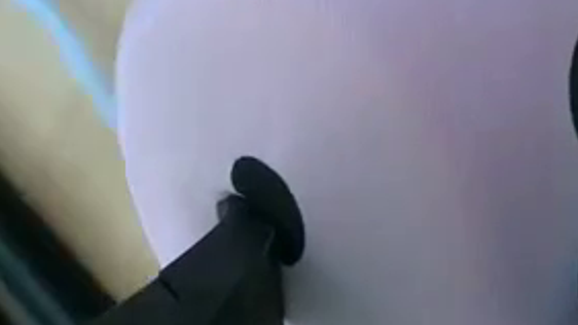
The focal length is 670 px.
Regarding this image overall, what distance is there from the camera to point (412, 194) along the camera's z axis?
75mm

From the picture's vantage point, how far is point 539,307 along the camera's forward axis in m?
0.08

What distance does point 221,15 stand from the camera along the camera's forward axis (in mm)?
82

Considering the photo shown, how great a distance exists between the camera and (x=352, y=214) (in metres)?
0.08

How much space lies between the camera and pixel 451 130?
7.1 cm

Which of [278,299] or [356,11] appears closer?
[356,11]

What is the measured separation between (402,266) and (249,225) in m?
0.02

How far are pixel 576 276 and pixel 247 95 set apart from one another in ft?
0.16

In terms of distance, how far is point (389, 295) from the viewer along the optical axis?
8.4 cm

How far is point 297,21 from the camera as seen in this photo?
7.5cm

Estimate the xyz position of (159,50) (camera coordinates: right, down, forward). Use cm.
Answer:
(-1.8, -1.6, 9.3)

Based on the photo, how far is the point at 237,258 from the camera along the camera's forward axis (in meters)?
0.08

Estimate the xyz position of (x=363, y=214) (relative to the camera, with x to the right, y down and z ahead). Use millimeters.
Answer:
(9, 6, 80)

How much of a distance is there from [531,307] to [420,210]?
0.065ft

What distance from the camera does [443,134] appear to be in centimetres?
7.1

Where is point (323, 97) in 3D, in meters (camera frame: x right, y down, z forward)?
(0.004, -0.007, 0.076)

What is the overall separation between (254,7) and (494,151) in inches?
1.28
